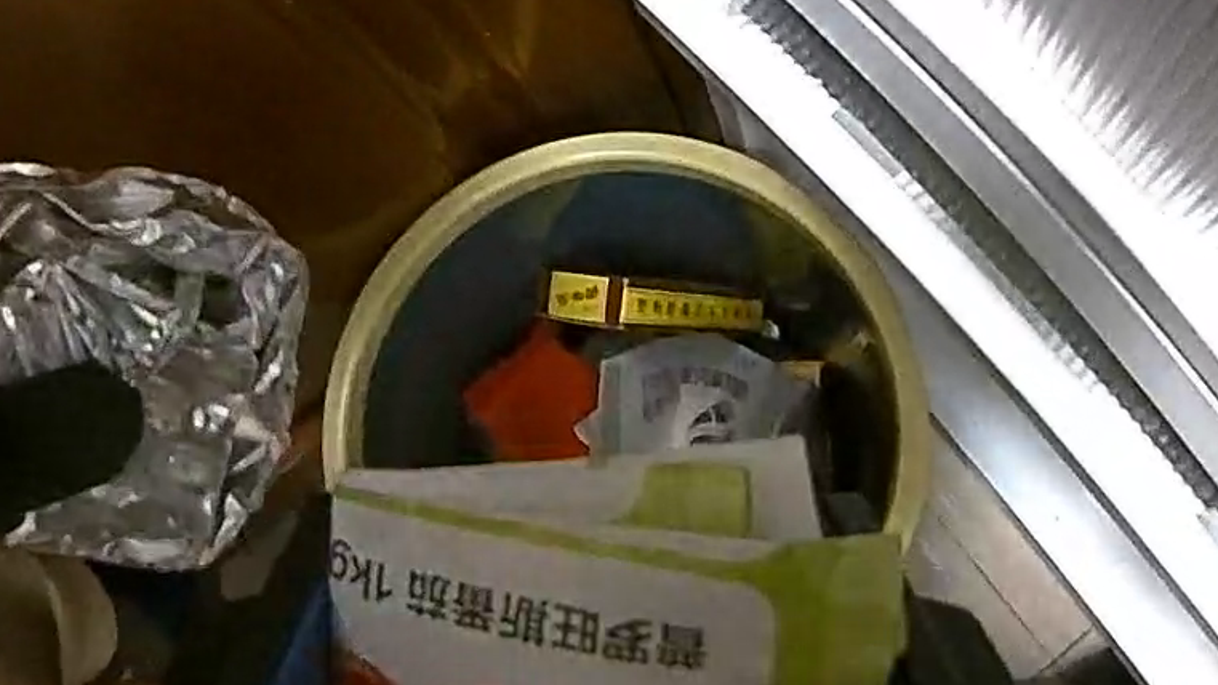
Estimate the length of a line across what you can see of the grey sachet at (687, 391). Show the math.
Actual size ~ 10.8 cm
Edge pixels: (597, 403), (802, 377)
Size in the image = sqrt((802 - 597)**2 + (403 - 377)**2) = 207 px
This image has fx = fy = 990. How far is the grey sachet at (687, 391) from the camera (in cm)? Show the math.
Depth = focal length * actual size / size in the image = 990 * 10.8 / 207 = 51.7 cm
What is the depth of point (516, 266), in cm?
46.2
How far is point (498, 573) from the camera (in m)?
0.091
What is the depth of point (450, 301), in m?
0.441
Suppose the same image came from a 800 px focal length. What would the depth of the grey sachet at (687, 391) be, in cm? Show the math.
Depth = focal length * actual size / size in the image = 800 * 10.8 / 207 = 41.7 cm
